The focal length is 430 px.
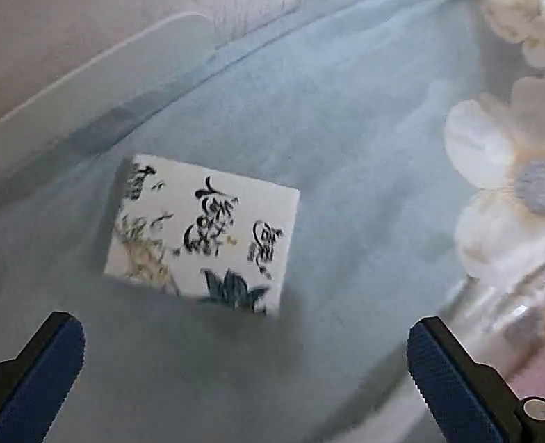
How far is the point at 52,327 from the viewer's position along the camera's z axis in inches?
3.54

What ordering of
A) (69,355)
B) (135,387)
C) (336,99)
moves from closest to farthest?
(69,355), (135,387), (336,99)

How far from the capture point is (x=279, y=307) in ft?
0.507

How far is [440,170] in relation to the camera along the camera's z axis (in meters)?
0.201

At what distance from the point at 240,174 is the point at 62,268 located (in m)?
0.074

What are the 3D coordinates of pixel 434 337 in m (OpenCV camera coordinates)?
(0.040, 0.028, 0.096)

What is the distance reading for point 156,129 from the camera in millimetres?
153

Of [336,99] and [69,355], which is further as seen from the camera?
[336,99]

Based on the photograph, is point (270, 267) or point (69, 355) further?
point (270, 267)

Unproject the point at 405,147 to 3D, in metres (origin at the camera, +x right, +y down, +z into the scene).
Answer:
(0.064, -0.035, 0.196)

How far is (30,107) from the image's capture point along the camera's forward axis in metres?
0.136

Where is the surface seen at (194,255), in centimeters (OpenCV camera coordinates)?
(-2.7, 1.2, 14.8)

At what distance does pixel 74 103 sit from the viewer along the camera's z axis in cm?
14.3

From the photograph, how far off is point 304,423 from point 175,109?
12.9 cm

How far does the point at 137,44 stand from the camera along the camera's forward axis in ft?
0.516

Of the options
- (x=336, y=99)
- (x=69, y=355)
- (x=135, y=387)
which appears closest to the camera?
(x=69, y=355)

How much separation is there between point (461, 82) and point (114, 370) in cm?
23.4

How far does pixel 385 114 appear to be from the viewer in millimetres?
196

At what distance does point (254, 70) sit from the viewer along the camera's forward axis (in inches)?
6.88

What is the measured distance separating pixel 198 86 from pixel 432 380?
5.30 inches

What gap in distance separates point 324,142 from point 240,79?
0.045 metres

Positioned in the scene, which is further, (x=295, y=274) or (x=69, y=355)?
(x=295, y=274)

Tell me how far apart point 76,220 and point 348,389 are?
120 millimetres
